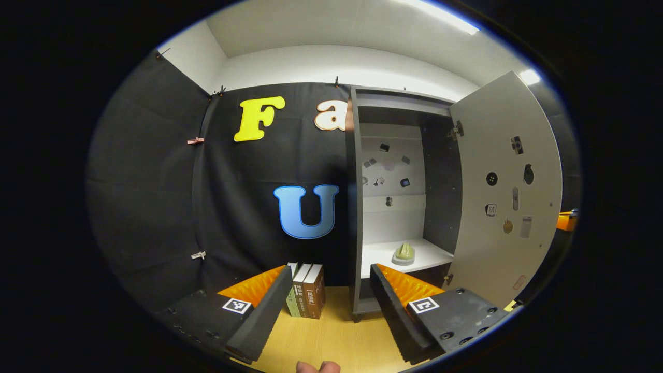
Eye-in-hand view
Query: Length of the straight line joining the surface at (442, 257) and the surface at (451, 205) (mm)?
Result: 221 millimetres.
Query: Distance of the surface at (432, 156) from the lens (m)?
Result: 0.626 metres.
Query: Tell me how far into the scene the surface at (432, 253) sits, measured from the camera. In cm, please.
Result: 50.6 centimetres.
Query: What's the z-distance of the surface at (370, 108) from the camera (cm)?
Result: 47.8 centimetres.
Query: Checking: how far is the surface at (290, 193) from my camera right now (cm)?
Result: 80.8 centimetres.
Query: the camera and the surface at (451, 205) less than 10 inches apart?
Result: No.
